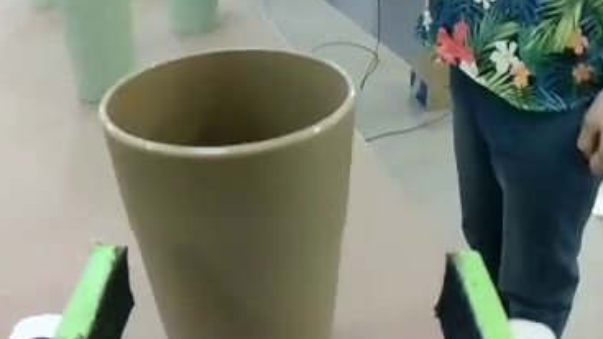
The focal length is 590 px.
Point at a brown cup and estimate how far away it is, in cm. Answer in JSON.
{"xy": [230, 224], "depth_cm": 17.4}
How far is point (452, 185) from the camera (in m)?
1.868
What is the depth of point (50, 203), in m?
0.434
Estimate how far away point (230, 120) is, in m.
0.251
